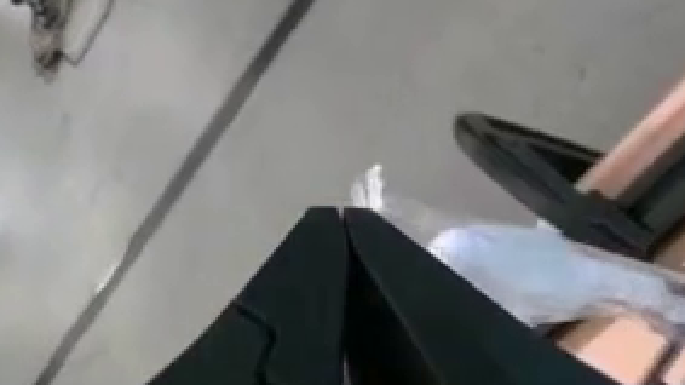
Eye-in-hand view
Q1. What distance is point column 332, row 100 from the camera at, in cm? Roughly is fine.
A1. about 181 cm

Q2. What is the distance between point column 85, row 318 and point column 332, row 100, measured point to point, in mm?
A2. about 1255 mm

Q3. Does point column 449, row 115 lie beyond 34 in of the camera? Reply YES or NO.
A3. YES

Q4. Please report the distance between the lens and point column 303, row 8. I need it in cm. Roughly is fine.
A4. about 194 cm

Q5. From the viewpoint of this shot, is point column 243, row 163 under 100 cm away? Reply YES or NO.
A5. NO

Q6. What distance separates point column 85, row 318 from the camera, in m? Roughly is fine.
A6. about 2.54 m

